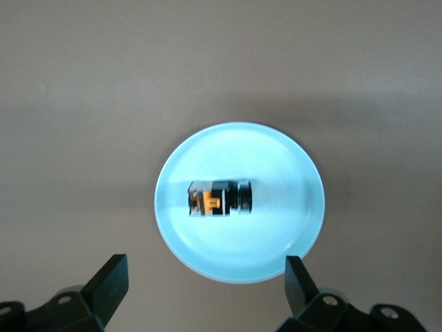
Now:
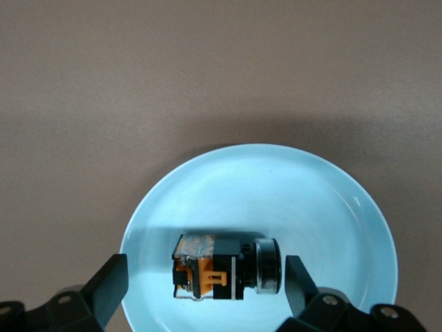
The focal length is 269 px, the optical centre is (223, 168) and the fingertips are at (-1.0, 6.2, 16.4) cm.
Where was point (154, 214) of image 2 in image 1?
[175, 169]
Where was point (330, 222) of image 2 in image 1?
[285, 172]
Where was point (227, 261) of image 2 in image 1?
[220, 192]
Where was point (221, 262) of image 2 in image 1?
[216, 194]
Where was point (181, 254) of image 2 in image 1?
[193, 190]
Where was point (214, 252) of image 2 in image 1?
[212, 188]
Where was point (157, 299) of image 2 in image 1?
[179, 221]
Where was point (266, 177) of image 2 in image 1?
[245, 143]
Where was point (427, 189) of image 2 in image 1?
[351, 147]
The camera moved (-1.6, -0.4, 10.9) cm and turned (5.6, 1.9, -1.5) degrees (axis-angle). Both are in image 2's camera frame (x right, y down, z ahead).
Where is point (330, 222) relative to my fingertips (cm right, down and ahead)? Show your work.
In image 1: (285, 172)
Lens distortion: small
Without the rotation = (285, 172) rotated by (-5.6, -1.9, 1.5) degrees = (276, 200)
Disparity in x = 276 − 330 = -54 px
Pixels from centre = 276 − 223 = 53 px
Depth = (focal length × move right − pixels from centre × move ahead) / disparity = (269 × (-1.6) − 53 × 10.9) / (-54) = (-430.4 − 577.7) / (-54) = -1008.1 / (-54) = 18.7 cm
Right of the camera = (x − centre x) × depth / focal length = (330 − 223) × 18.7 / 269 = 7.4 cm
Down from the camera = (y − centre y) × depth / focal length = (222 − 168) × 18.7 / 269 = 3.8 cm
Offset = (right, down, depth) − fingertips = (7.4, 3.8, 18.7) − (-1.0, 6.2, 16.4) = (8.4, -2.4, 2.3) cm
If I closed now, would that point be between the fingertips? no
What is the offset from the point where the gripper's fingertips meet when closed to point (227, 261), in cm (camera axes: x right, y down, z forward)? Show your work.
In image 1: (220, 192)
Lens distortion: small
Without the rotation = (220, 192) rotated by (-5.6, -1.9, 1.5) degrees = (210, 219)
Disparity in y = 219 − 261 = -42 px
Pixels from centre = 219 − 168 = 51 px
Depth = (focal length × move down − pixels from centre × move ahead) / disparity = (269 × (-0.4) − 51 × 10.9) / (-42) = (-107.6 − 555.9) / (-42) = -663.5 / (-42) = 15.8 cm
Right of the camera = (x − centre x) × depth / focal length = (227 − 223) × 15.8 / 269 = 0.2 cm
Down from the camera = (y − centre y) × depth / focal length = (261 − 168) × 15.8 / 269 = 5.5 cm
Offset = (right, down, depth) − fingertips = (0.2, 5.5, 15.8) − (-1.0, 6.2, 16.4) = (1.2, -0.7, -0.6) cm
If I closed now, would that point be between the fingertips? yes
